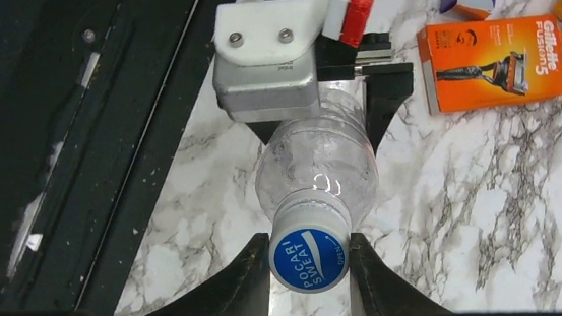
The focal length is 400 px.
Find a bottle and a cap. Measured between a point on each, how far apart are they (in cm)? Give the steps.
Bottle: pixel (335, 170), depth ~ 18.0 cm
Cap: pixel (312, 226), depth ~ 12.9 cm
Gap across the image ~ 2.2 cm
Depth gap = 18.0 - 12.9 = 5.1 cm
Distance = sqrt(gap across the image**2 + depth gap**2) = sqrt(2.2**2 + 5.1**2) = 5.6 cm
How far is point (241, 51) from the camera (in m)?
0.157
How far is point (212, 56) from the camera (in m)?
0.419
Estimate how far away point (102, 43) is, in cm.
39.0
